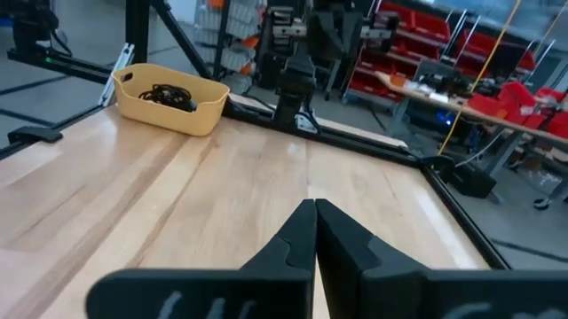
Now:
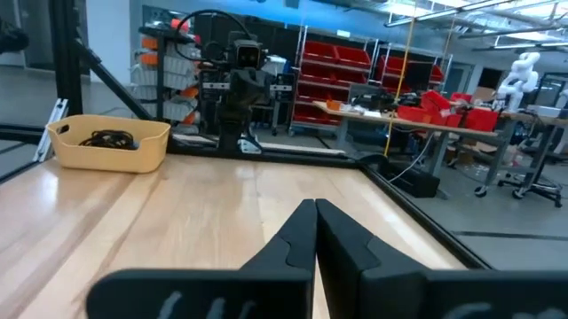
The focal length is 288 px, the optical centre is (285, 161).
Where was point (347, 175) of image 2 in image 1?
[405, 174]
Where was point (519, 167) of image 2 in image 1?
out of view
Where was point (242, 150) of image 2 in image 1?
[298, 125]
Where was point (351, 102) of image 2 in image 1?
[419, 80]
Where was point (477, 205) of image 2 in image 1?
[533, 217]
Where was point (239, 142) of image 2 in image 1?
[296, 116]
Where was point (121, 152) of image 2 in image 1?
[178, 112]
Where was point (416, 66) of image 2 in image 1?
[505, 49]
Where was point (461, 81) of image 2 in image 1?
[554, 74]
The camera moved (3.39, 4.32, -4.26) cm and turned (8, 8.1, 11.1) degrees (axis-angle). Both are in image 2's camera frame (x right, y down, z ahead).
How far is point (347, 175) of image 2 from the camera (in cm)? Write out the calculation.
Same point in image 1: (405, 174)
Lens distortion: small
With the camera's turn undone = (405, 174) rotated by (-8, -8.1, -11.1) degrees = (365, 194)
Shift in y = 194 − 175 = 19 px
Pixels from centre = 194 − 161 = 33 px
Depth = (focal length × move down − pixels from centre × move ahead) / shift = (288 × 4.32 − 33 × (-4.26)) / 19 = (1244.16 − (-140.58)) / 19 = 1384.74 / 19 = 72.9 cm
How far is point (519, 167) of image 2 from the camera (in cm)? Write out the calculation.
Same point in image 1: out of view, so can't triangulate
Depth ≈ 306.9 cm
